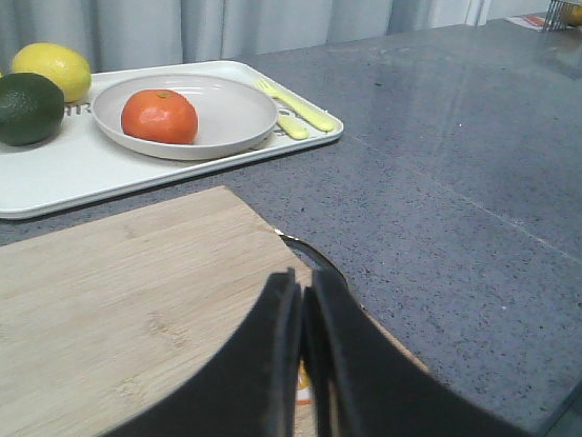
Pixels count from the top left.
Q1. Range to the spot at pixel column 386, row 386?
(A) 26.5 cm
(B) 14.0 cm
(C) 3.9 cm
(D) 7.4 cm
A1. (D)

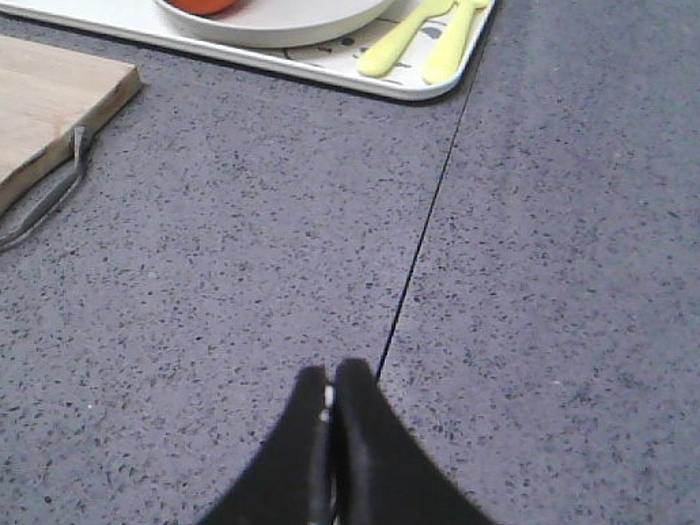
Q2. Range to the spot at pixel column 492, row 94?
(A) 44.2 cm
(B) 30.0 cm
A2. (A)

